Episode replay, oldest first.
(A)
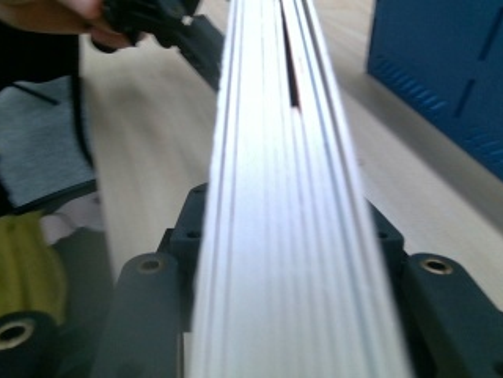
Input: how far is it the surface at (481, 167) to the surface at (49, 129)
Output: 1.673m
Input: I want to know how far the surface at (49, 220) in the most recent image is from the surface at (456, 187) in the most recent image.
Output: 0.292m
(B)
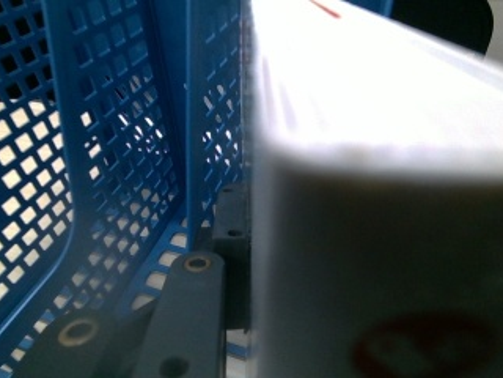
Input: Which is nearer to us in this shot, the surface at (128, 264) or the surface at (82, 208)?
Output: the surface at (82, 208)
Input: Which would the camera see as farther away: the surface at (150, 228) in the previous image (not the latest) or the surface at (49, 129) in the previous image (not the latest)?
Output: the surface at (49, 129) in the previous image (not the latest)
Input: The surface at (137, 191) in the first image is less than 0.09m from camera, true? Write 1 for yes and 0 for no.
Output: 0
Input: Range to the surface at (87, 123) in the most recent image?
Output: 0.220m
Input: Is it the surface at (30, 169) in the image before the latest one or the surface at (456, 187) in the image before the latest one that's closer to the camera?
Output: the surface at (456, 187) in the image before the latest one
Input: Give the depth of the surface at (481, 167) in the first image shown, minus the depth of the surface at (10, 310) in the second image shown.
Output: -0.087m
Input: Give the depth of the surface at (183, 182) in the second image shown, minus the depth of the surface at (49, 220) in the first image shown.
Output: 0.076m
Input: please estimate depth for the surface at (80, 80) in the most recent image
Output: 0.203m
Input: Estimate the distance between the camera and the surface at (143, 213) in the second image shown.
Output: 0.309m
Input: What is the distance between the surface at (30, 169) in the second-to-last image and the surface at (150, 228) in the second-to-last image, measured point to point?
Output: 1.424m
